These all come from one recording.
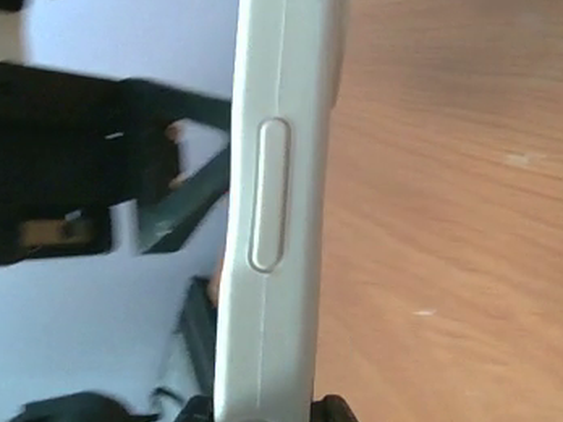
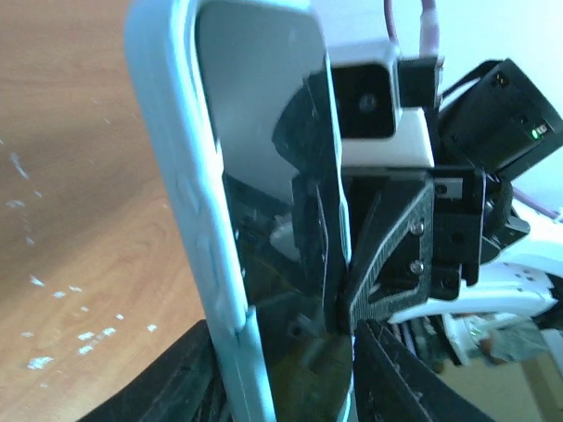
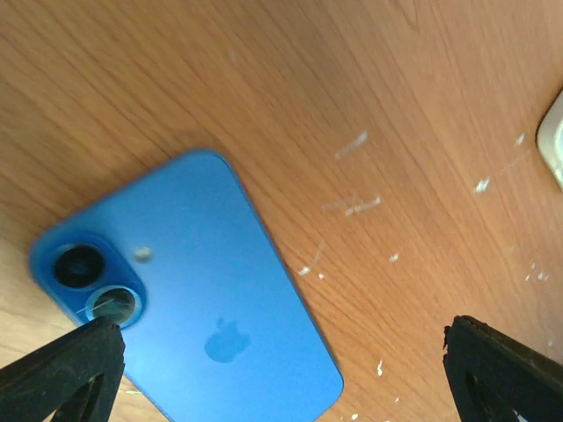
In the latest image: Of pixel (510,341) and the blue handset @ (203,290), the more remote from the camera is the blue handset @ (203,290).
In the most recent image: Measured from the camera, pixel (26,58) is 3.8 inches away.
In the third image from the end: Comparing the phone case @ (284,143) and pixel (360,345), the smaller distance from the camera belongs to the phone case @ (284,143).
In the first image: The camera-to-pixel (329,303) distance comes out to 15.6 inches.
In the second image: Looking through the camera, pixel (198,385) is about 3.0 inches away.
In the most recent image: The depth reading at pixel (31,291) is 4.3 inches.
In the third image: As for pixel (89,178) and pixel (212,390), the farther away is pixel (212,390).
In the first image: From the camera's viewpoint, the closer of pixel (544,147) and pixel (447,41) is pixel (544,147).
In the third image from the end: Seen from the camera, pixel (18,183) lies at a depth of 8.1 inches.
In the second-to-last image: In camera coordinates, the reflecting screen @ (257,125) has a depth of 3.1 inches.
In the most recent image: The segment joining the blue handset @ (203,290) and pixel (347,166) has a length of 3.1 inches.
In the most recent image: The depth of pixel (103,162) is 4.3 inches.
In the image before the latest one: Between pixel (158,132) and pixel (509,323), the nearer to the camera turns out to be pixel (158,132).
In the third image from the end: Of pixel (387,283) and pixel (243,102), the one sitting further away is pixel (387,283).
